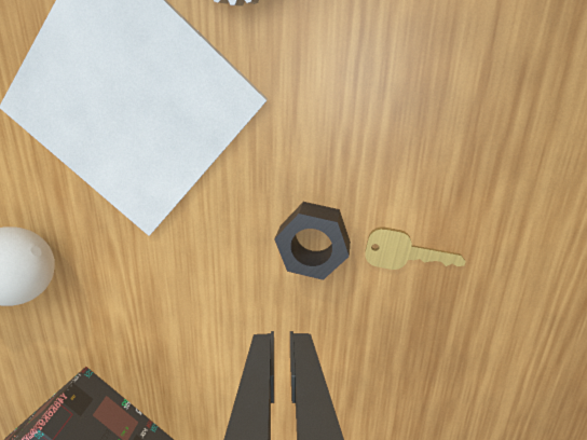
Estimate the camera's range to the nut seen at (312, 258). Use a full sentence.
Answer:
Along the camera's viewing axis, the nut seen at (312, 258) is 0.228 meters out.
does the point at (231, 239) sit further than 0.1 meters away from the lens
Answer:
Yes.
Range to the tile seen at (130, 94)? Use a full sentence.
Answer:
The photo places the tile seen at (130, 94) at a depth of 0.213 meters.
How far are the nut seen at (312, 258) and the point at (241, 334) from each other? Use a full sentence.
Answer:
A string stretched from the nut seen at (312, 258) to the point at (241, 334) would measure 0.074 meters.
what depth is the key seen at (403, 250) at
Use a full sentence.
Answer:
The camera sees the key seen at (403, 250) at a depth of 0.224 meters.
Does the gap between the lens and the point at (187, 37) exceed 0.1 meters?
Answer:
Yes.
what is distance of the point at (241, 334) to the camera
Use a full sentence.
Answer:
Seen from the camera, the point at (241, 334) lies at a depth of 0.264 meters.
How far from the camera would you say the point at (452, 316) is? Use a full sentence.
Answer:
From the lens, the point at (452, 316) is about 0.238 meters away.
